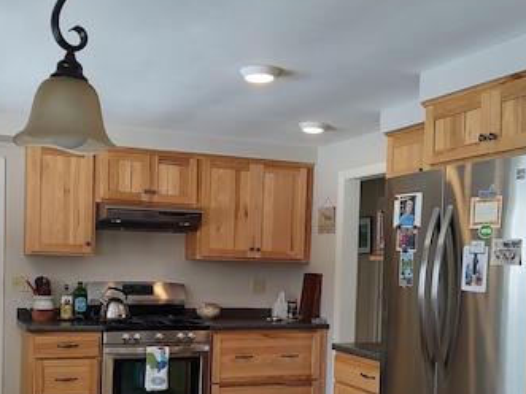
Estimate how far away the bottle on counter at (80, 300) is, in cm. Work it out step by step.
Edges: (80, 281), (80, 316)
True size ≈ 24.0 cm
Size in pixels = 316 - 281 = 35 px
Focal length ≈ 670 px
Depth = focal length × true size / size in pixels = 670 × 24.0 / 35 = 459.4 cm
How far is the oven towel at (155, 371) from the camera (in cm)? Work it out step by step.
Edges: (157, 345), (156, 392)
True size ≈ 29.9 cm
Size in pixels = √((157 - 156)² + (392 - 345)²) = 47 px
Depth = focal length × true size / size in pixels = 670 × 29.9 / 47 = 426.2 cm
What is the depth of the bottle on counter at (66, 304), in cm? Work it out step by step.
Edges: (66, 283), (65, 320)
True size ≈ 25.2 cm
Size in pixels = √((66 - 65)² + (320 - 283)²) = 37 px
Depth = focal length × true size / size in pixels = 670 × 25.2 / 37 = 456.3 cm
